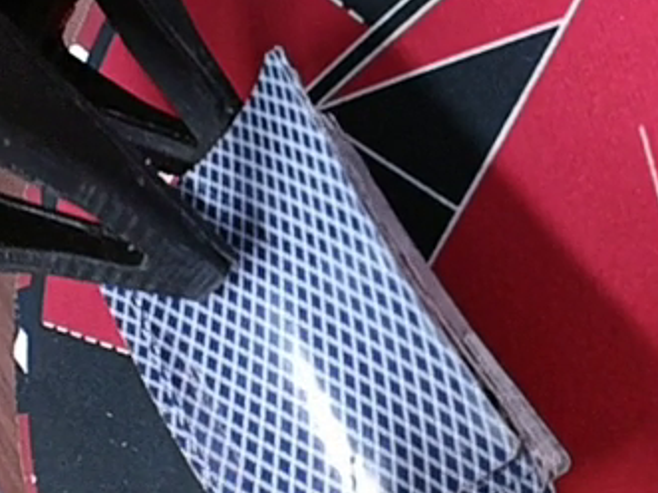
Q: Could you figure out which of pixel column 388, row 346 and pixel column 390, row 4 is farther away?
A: pixel column 390, row 4
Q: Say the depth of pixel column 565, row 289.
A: 119 millimeters
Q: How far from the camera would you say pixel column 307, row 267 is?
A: 123 millimeters
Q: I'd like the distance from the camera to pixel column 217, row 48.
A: 168 millimeters
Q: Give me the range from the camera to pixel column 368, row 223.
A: 117 millimeters
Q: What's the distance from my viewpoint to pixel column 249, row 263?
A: 130 millimeters
